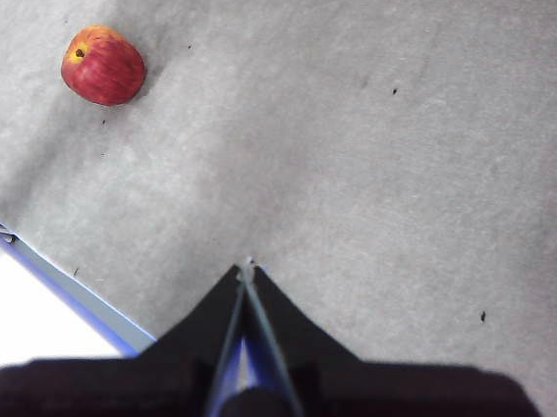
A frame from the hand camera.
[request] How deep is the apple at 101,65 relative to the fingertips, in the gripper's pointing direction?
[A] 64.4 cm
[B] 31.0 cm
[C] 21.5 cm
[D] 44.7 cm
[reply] [B]
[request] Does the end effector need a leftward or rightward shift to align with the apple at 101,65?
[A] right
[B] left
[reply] [B]
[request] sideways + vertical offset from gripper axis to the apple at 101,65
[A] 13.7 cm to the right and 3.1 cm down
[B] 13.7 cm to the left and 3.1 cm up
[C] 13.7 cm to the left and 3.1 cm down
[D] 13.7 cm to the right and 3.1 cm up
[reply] [B]
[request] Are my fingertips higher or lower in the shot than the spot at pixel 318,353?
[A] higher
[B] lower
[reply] [A]
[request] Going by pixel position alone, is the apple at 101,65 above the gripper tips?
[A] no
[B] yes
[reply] [B]
